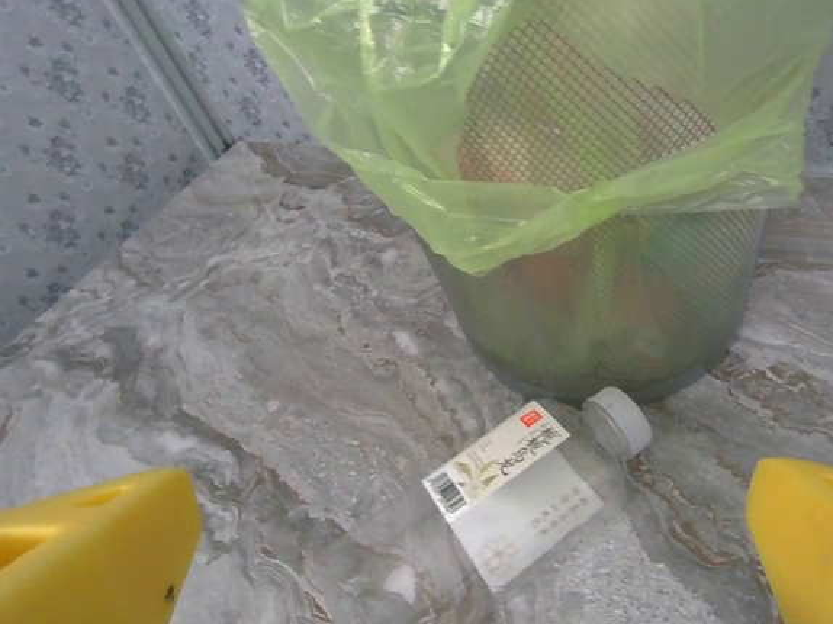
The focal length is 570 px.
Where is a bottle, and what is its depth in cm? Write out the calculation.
Position in the image: (475, 537)
Endpoints: (449, 461), (536, 586)
Size in the image = sqrt((536 - 449)**2 + (586 - 461)**2) = 152 px
True size ~ 8.2 cm
Depth = focal length * true size / size in the image = 570 * 8.2 / 152 = 30.8 cm
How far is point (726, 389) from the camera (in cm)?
36.0
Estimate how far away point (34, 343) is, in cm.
57.5
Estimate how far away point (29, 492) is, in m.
0.437
